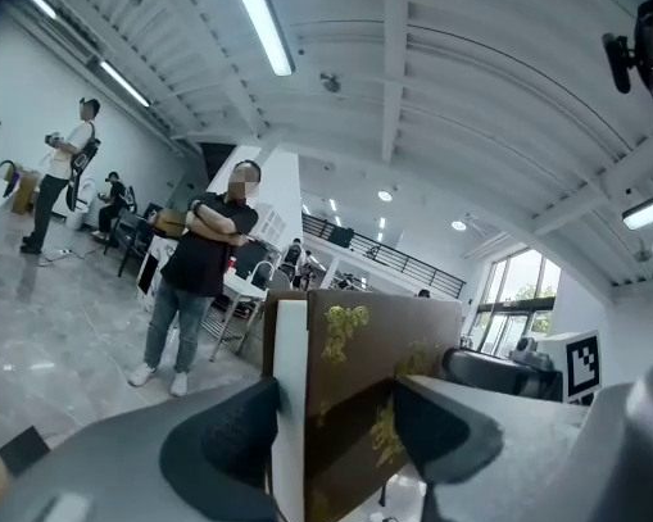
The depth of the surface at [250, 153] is 10.0 ft.
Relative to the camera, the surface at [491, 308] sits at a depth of 15.3 ft.
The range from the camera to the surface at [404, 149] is 6.5 ft.
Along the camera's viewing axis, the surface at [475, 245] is 21.1 ft out.
